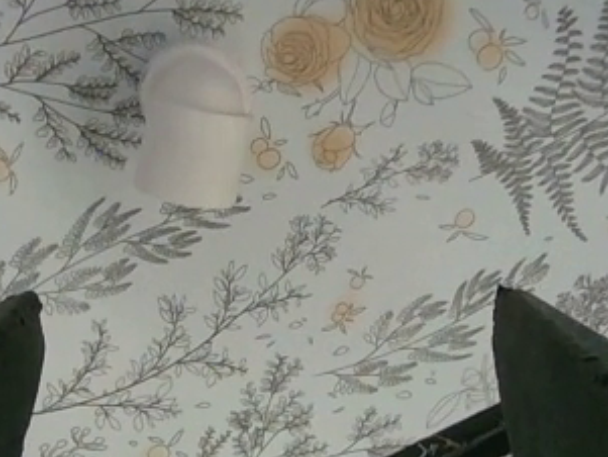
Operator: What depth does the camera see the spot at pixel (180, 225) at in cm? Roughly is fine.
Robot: 30 cm
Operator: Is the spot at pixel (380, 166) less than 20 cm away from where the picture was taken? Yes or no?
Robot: no
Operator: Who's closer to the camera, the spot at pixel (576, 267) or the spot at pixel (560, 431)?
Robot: the spot at pixel (560, 431)
